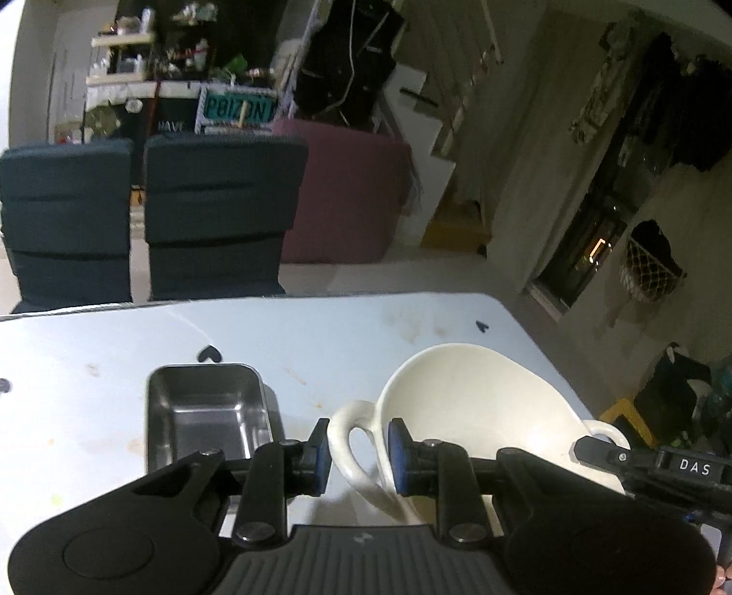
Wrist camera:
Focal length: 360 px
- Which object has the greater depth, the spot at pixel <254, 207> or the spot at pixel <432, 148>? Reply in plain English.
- The spot at pixel <432, 148>.
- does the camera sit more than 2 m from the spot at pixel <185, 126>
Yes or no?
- no
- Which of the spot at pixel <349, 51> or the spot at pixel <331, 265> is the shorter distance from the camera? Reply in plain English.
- The spot at pixel <349, 51> is closest.
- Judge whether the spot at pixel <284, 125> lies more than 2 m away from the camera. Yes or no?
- no
